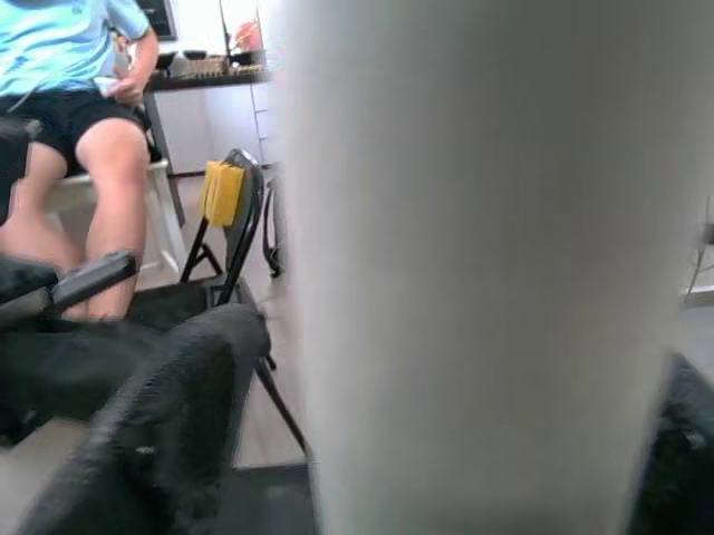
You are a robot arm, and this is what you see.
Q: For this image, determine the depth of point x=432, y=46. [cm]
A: Around 4.1 centimetres.
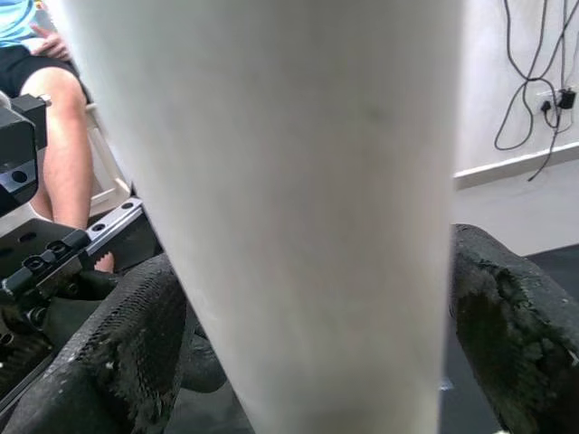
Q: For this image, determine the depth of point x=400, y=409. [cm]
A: Around 7.2 centimetres.
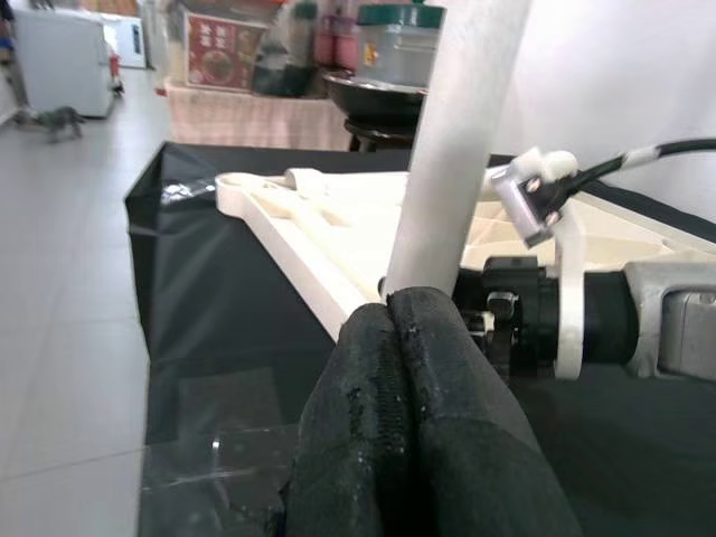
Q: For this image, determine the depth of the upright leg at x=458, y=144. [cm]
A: Around 18.6 centimetres.
